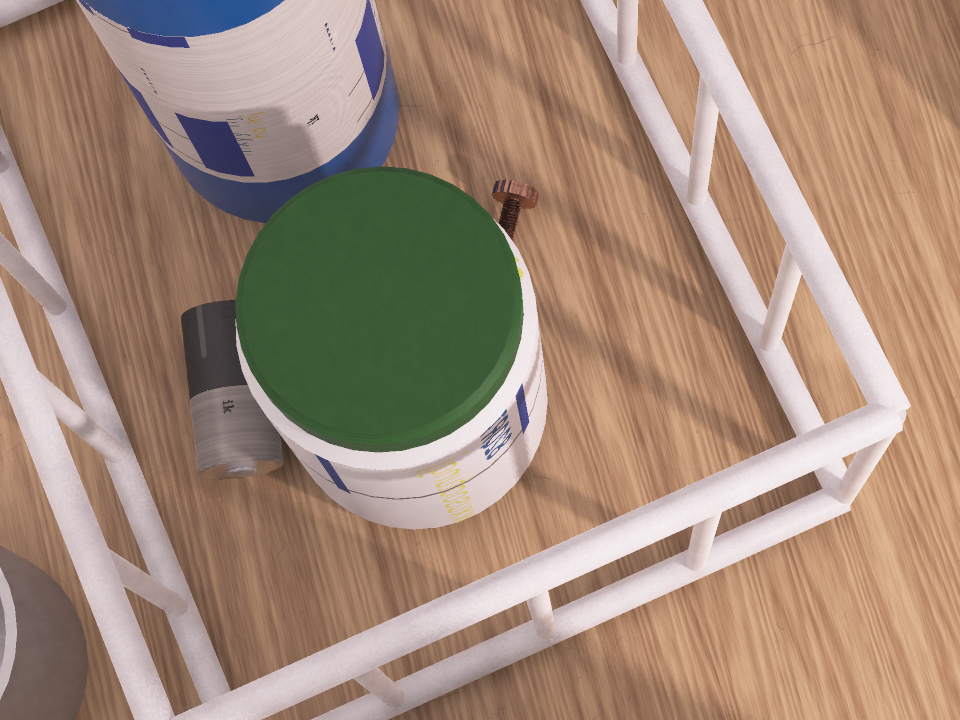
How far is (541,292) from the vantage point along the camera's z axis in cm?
64.5

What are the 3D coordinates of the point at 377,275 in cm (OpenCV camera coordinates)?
(-2.6, -2.2, 52.5)

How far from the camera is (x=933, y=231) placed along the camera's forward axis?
64.2 cm

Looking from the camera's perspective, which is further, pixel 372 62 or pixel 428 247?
pixel 372 62

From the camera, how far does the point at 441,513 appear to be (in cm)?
60.3

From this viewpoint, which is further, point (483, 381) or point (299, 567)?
point (299, 567)

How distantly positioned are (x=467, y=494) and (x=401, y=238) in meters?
0.095

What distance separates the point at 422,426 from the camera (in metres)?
0.514

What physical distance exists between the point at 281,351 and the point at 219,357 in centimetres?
10.2

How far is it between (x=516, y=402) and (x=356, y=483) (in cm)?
5.1

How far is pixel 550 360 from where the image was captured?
63.9cm

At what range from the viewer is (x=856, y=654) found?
0.611 metres

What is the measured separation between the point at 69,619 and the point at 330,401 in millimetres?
144

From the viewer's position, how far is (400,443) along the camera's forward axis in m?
0.518

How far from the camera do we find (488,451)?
55.7cm

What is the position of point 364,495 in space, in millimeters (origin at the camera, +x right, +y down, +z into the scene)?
(-32, 38, 576)

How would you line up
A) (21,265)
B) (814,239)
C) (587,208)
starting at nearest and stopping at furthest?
(814,239), (21,265), (587,208)

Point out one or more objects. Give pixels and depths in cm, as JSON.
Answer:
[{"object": "battery", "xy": [224, 399], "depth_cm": 61.6}, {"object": "bolt", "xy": [513, 202], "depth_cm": 64.3}]
